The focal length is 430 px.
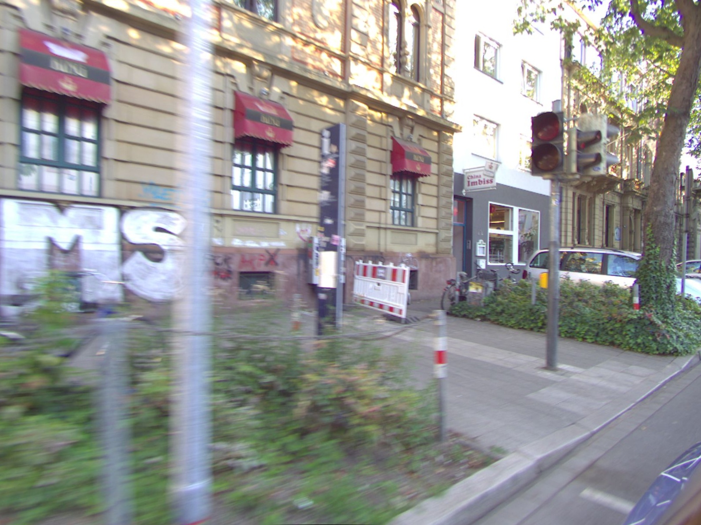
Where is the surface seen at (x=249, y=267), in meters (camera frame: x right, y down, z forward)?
(-2.06, 0.11, 8.76)

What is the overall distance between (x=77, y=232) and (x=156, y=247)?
125 centimetres

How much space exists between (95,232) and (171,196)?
142 cm

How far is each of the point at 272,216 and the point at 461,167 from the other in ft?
24.8

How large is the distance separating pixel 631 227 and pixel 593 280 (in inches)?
724

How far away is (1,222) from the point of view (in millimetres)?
5992

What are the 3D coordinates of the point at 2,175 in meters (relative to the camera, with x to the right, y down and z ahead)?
(-5.03, -1.21, 5.99)

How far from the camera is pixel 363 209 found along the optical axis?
10830mm

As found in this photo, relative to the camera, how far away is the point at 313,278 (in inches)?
380

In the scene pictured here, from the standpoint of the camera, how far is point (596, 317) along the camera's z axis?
7774 mm

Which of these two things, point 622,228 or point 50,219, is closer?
point 50,219

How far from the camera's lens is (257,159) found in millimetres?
9060

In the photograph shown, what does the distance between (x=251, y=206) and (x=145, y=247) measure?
241cm

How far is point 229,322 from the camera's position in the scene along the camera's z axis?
7.58 meters

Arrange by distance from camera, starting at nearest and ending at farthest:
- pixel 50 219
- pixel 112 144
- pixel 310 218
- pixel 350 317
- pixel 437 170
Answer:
pixel 50 219 → pixel 112 144 → pixel 350 317 → pixel 310 218 → pixel 437 170

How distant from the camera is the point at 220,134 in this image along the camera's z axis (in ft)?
7.22

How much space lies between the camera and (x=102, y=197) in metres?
6.82

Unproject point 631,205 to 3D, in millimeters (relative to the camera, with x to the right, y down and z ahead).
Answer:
(15671, -3078, 25287)

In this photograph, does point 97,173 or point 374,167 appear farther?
point 374,167

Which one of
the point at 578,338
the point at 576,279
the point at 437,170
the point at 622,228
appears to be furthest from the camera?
the point at 622,228

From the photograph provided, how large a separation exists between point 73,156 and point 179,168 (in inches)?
66.8

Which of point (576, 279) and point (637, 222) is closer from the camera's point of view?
point (576, 279)

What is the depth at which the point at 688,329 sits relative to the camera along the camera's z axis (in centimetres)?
763
